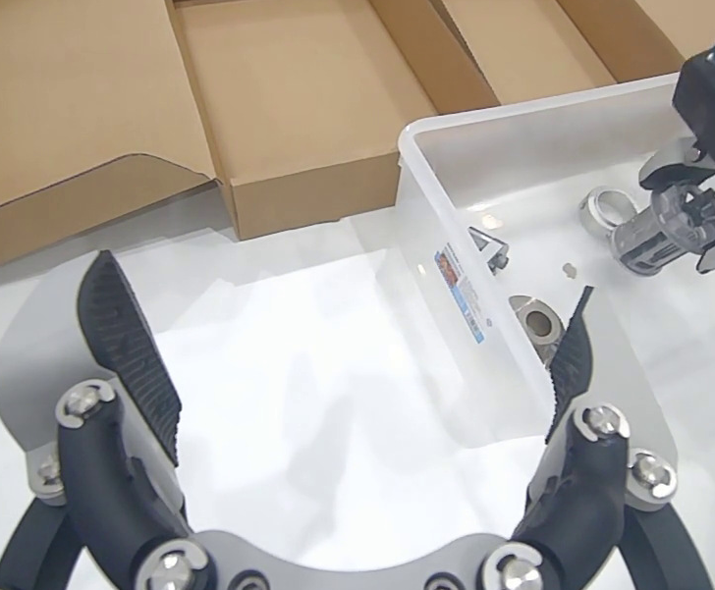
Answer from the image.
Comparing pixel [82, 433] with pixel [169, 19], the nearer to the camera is pixel [82, 433].
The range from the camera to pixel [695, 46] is 0.425 m.
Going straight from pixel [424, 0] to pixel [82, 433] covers 0.428 m.
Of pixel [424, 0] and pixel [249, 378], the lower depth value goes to pixel [249, 378].
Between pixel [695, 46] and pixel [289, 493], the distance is 0.514 m.
